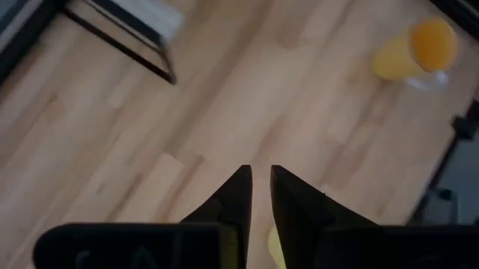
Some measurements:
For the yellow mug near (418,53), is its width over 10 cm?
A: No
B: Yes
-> A
